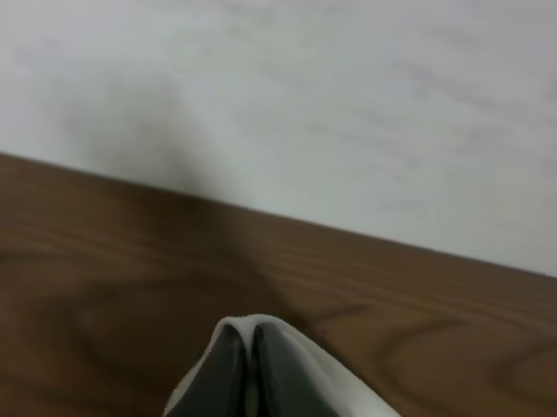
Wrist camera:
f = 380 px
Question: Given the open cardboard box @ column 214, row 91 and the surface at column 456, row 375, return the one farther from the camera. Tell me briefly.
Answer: This photo doesn't show any open cardboard box.

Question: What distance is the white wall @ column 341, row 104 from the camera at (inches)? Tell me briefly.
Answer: Roughly 8.6 inches from the viewpoint.

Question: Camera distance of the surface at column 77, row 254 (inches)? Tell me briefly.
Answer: I'd say 8.7 inches.

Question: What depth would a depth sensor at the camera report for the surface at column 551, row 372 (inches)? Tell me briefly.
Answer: Estimated at 12.6 inches.

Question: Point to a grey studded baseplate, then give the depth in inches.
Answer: I can't spot any grey studded baseplate.

